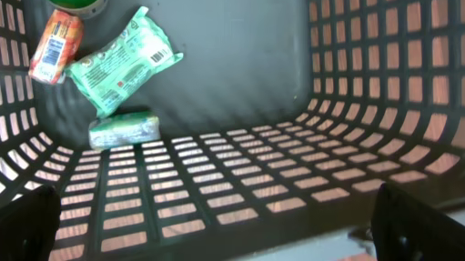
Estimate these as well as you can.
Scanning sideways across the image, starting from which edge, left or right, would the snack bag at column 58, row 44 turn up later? right
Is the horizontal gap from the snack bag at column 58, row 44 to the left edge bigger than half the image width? no
